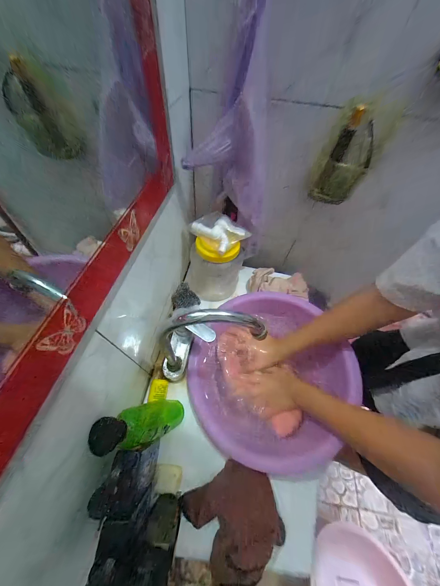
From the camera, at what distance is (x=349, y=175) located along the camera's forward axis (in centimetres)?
37.0

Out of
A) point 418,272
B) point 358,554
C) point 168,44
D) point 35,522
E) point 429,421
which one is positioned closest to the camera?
point 35,522

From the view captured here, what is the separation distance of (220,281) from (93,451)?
1.403 ft

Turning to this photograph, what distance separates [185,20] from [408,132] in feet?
1.395

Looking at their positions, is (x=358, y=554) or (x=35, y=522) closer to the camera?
(x=35, y=522)

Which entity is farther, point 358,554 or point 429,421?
point 358,554

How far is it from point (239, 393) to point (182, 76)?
63.5cm

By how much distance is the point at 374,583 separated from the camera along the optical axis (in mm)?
671

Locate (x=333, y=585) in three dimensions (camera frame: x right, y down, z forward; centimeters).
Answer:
(38.4, 98.7, 66.3)

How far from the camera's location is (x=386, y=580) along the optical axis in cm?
67.8

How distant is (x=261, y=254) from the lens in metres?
0.652

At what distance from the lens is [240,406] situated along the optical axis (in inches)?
16.57

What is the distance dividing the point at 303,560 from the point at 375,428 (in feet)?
0.852

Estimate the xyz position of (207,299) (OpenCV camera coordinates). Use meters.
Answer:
(-0.036, 0.018, 0.558)

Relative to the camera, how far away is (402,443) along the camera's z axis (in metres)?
0.248

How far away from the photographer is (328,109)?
14.51 inches

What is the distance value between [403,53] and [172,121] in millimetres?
423

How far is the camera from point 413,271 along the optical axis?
254 millimetres

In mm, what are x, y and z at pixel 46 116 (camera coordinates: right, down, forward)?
(-347, -352, 392)

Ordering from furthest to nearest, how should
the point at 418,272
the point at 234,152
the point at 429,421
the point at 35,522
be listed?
the point at 234,152
the point at 429,421
the point at 418,272
the point at 35,522

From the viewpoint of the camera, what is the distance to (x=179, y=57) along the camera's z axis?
34.2 centimetres

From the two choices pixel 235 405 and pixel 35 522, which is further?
pixel 235 405

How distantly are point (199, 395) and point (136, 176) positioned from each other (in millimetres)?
485
